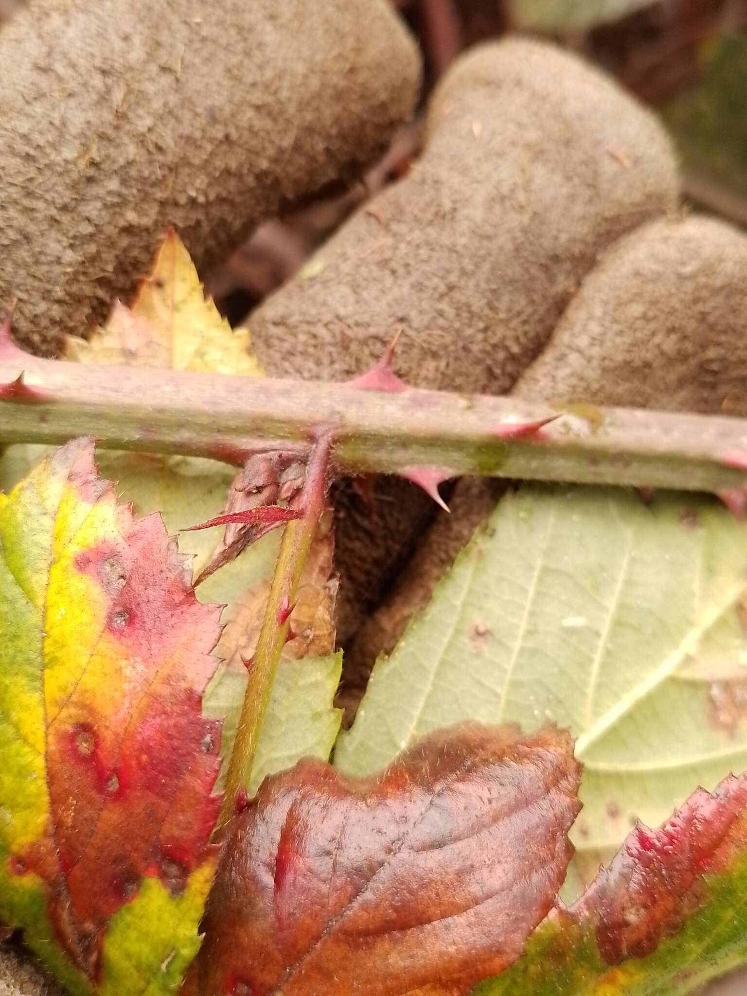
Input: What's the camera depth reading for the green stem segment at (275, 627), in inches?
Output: Depth: 4.5 inches.
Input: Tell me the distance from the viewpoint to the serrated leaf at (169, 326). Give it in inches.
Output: Its depth is about 5.3 inches.
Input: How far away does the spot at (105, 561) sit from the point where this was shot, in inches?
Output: That's 4.3 inches.
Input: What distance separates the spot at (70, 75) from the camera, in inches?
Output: The depth is 5.3 inches.
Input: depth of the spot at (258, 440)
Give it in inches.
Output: Close to 4.9 inches.
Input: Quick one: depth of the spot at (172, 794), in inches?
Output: Approximately 4.2 inches.
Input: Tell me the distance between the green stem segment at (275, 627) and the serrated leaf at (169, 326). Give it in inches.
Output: Around 1.5 inches.
